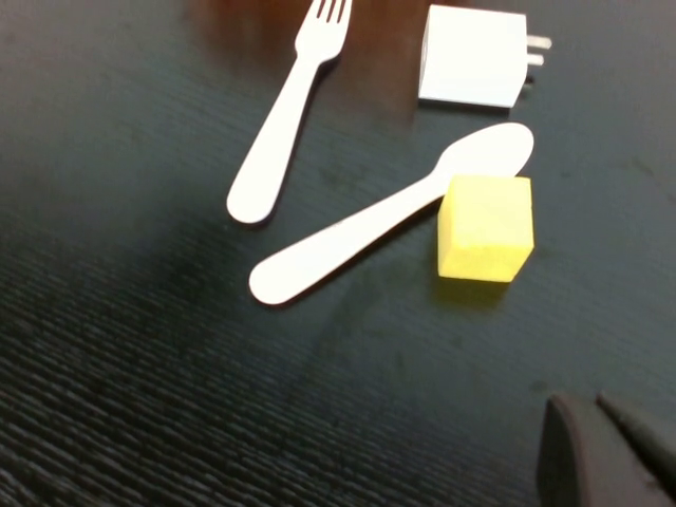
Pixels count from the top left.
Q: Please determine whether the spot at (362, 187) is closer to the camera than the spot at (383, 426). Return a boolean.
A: False
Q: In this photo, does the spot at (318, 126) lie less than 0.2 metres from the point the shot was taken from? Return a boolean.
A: False
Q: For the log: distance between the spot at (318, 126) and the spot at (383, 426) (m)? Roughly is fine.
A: 0.16
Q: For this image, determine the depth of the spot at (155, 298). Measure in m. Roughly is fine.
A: 0.29
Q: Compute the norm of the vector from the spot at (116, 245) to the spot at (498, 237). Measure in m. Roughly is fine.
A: 0.17
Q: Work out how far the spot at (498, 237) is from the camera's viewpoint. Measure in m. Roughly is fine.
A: 0.27
